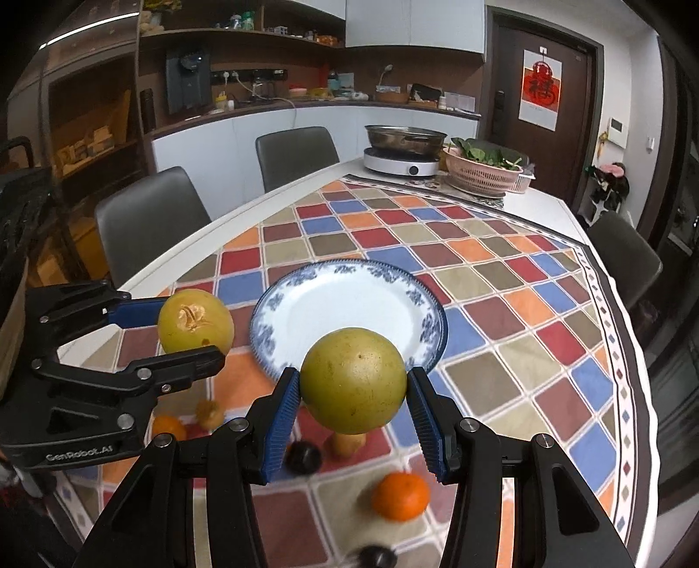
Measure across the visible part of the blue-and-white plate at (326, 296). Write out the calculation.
Physical size ≈ 22.0 cm
Edge pixels: (251, 322), (444, 312)
Apparent size = √((444 − 251)² + (322 − 312)²) = 193 px
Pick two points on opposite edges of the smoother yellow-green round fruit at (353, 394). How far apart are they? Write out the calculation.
Physical size ≈ 4.7 cm
Edge pixels: (353, 327), (353, 434)
Apparent size = 434 − 327 = 107 px
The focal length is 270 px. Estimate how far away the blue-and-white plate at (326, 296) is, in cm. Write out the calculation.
Depth = focal length × physical size / apparent size = 270 × 22.0 / 193 = 30.8 cm
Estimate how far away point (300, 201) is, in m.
0.586
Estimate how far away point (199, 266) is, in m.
0.390
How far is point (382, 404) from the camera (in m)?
0.106
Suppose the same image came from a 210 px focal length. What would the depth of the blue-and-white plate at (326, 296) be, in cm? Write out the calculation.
Depth = focal length × physical size / apparent size = 210 × 22.0 / 193 = 23.9 cm
